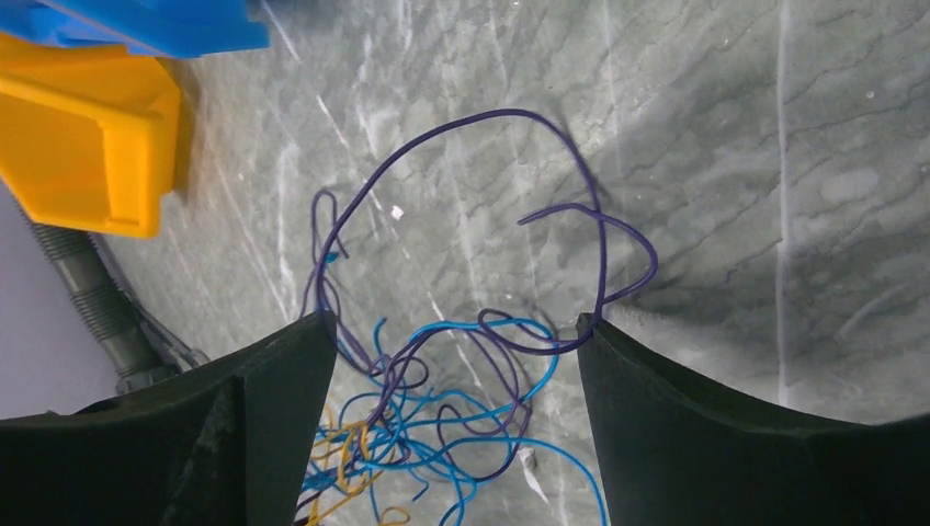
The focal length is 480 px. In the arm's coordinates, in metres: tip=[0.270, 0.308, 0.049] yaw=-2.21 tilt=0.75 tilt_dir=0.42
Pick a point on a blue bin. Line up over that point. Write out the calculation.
Blue bin: at (166, 27)
Going straight down, the gripper lands at: (522, 272)
Error right in the picture ≈ -0.095 m
Error up in the picture ≈ 0.080 m
Picture right, in the arm's axes = (cos(yaw), sin(yaw)) = (cos(-2.21), sin(-2.21)) = (-0.597, -0.803)
Picture up, in the arm's axes = (-sin(yaw), cos(yaw)) = (0.803, -0.597)
Move = error right × picture right + error up × picture up = -0.095 × (-0.597, -0.803) + 0.080 × (0.803, -0.597) = (0.121, 0.029) m
Target = tip + move = (0.270, 0.308) + (0.121, 0.029) = (0.391, 0.337) m
Distance to move = √(0.121² + 0.029²) = 0.124 m
Lined up before the move (within 0.02 m)? 0.124 ≥ 0.02, so no
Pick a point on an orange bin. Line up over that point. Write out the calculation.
Orange bin: at (91, 98)
Going straight down, the gripper lands at: (522, 272)
Error right in the picture ≈ -0.222 m
Error up in the picture ≈ 0.043 m
Picture right, in the arm's axes = (cos(yaw), sin(yaw)) = (cos(-2.21), sin(-2.21)) = (-0.597, -0.803)
Picture up, in the arm's axes = (-sin(yaw), cos(yaw)) = (0.803, -0.597)
Move = error right × picture right + error up × picture up = -0.222 × (-0.597, -0.803) + 0.043 × (0.803, -0.597) = (0.167, 0.153) m
Target = tip + move = (0.270, 0.308) + (0.167, 0.153) = (0.437, 0.461) m
Distance to move = √(0.167² + 0.153²) = 0.226 m
Lined up before the move (within 0.02 m)? 0.226 ≥ 0.02, so no
